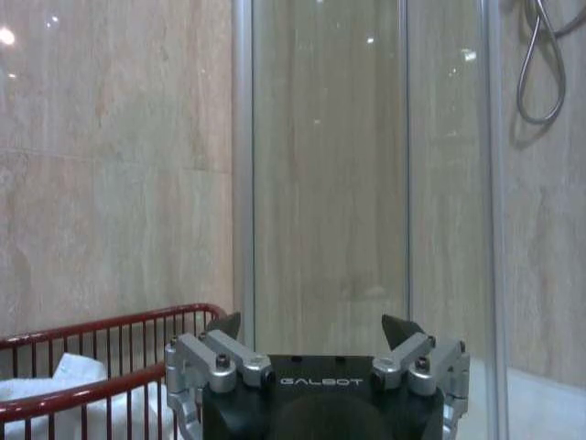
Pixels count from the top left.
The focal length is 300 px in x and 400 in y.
From the camera, how far is the spot at (115, 383)? Give it in millimeters. Answer in a sentence.
Answer: The depth is 306 mm.
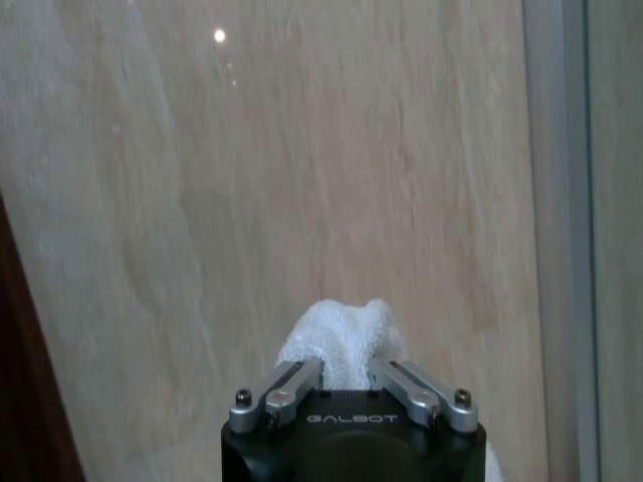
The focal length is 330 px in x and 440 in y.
From the camera, how far is the spot at (197, 406)? Give it in millimeters. Answer in a sentence.
Answer: The depth is 327 mm.
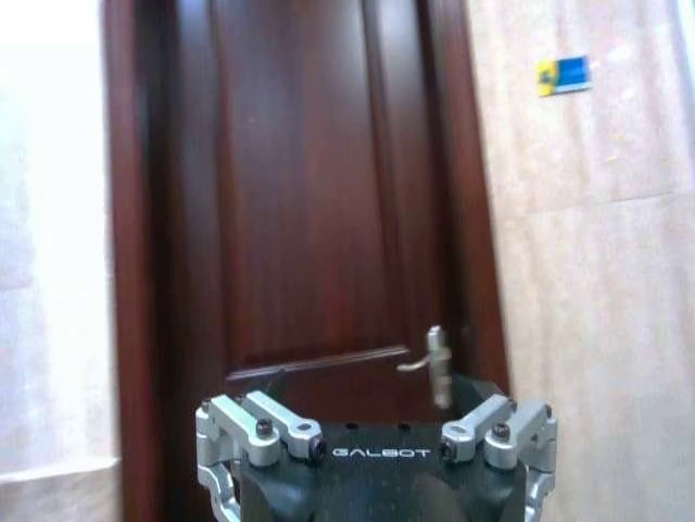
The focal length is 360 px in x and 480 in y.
From the camera, how far is the spot at (46, 183)? Give it in millimeters. Answer in a sentence.
Answer: The depth is 789 mm.
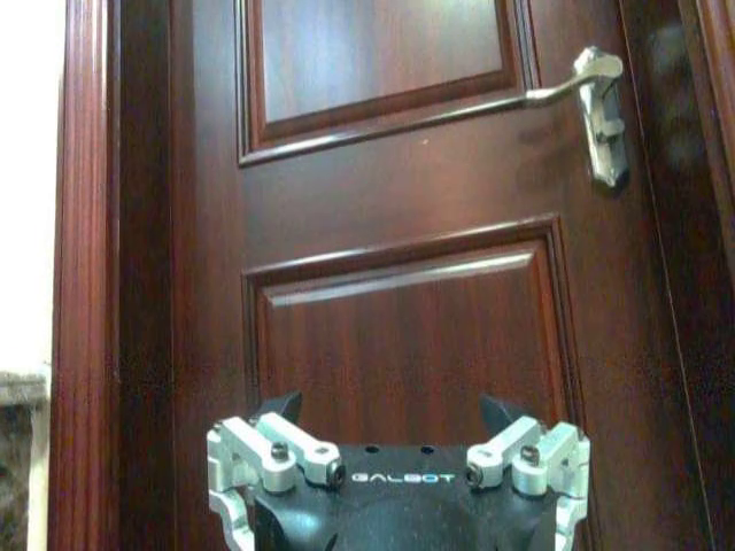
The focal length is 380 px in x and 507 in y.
From the camera, how far is the spot at (530, 447)? Give it in millimeters. Answer in a sentence.
Answer: The depth is 136 mm.
